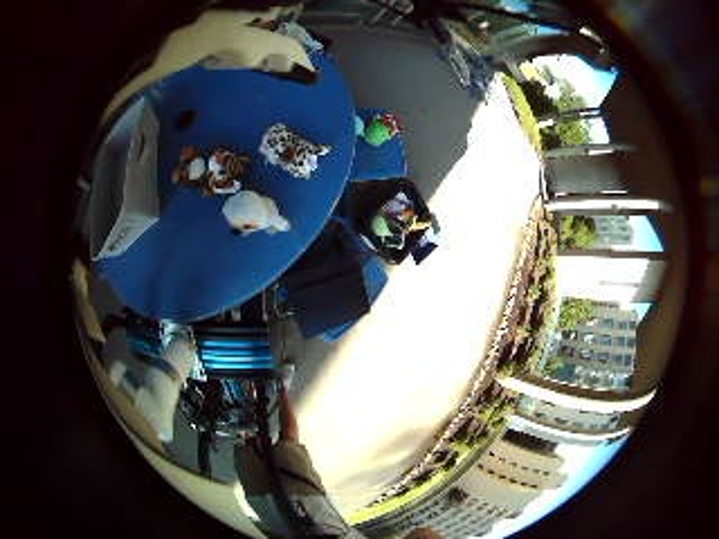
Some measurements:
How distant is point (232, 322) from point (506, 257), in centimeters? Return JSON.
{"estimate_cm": 420}
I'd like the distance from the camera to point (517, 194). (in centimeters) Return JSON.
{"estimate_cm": 383}
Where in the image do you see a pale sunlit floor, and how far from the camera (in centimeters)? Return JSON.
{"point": [450, 281], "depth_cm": 185}
